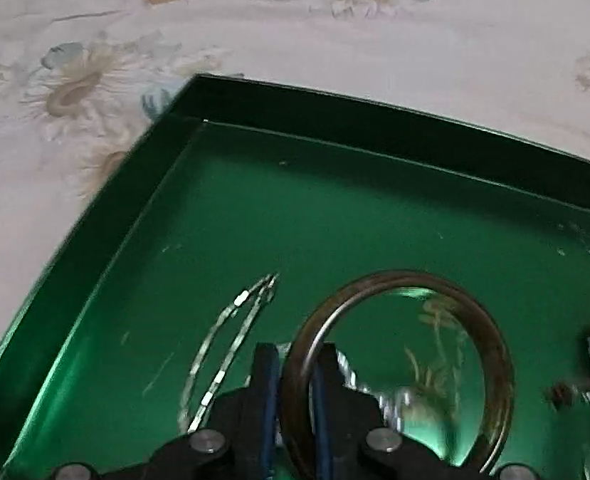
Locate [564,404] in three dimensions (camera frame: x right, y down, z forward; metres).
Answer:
(0.113, 0.069, 0.149)

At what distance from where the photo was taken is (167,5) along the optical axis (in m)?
0.367

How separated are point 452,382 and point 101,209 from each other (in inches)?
6.41

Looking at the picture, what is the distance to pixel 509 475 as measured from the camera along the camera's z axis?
6.4cm

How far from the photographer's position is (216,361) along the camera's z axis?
0.164m

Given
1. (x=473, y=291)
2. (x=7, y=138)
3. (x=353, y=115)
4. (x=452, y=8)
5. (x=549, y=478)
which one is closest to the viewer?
(x=549, y=478)

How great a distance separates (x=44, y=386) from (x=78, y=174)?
0.411 feet

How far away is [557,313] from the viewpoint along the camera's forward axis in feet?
0.574

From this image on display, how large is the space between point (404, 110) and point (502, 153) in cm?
5.7

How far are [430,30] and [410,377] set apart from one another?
0.975 ft

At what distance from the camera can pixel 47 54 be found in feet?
1.076

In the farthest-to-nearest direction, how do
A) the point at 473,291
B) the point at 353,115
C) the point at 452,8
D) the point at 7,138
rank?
the point at 452,8 > the point at 7,138 > the point at 353,115 > the point at 473,291

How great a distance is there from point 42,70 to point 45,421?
299 mm

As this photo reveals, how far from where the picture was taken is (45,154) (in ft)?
0.787

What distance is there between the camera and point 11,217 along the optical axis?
0.682ft

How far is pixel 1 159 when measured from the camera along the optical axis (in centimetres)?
24.0

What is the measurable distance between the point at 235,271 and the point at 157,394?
63mm

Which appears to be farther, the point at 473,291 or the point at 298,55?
the point at 298,55

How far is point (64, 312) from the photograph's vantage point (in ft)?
0.530

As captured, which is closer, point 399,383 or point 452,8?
point 399,383

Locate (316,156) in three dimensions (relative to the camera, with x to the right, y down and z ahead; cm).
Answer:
(1.2, -4.5, 23.4)

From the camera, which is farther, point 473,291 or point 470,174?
point 470,174

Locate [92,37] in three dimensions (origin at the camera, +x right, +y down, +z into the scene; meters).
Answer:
(-0.186, -0.185, 0.339)
